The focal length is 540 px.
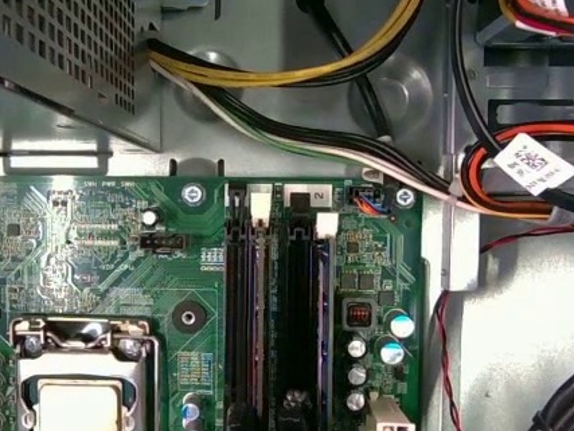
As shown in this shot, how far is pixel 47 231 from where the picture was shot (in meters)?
0.183

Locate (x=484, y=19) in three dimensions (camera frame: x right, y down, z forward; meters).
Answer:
(0.065, -0.065, 0.183)

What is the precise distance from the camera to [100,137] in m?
0.144

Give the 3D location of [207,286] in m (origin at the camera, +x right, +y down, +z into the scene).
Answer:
(-0.028, 0.025, 0.185)

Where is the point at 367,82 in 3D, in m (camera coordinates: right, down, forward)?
(0.028, -0.047, 0.194)

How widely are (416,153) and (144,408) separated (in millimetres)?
132

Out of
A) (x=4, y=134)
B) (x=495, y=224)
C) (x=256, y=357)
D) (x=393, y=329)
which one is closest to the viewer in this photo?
(x=4, y=134)

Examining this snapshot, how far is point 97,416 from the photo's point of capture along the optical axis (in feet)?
0.588

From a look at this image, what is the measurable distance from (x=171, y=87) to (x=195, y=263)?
6.5 centimetres

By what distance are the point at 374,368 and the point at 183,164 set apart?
0.321ft

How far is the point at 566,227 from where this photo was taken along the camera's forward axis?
0.667 ft

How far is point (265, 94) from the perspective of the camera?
0.633 feet

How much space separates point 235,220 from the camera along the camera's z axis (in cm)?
17.2

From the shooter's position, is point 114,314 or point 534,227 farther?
point 534,227

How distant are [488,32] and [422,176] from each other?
0.052 metres

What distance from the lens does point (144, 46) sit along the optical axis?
16.7cm

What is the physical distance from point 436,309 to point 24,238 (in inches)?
5.92

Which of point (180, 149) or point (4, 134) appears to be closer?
point (4, 134)

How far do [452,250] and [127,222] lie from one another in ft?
0.379

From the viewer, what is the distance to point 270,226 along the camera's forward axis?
173 millimetres

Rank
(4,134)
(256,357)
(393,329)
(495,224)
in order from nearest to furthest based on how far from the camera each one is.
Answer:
(4,134) → (256,357) → (393,329) → (495,224)

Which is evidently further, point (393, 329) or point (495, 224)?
point (495, 224)

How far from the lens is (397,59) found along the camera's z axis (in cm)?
19.8
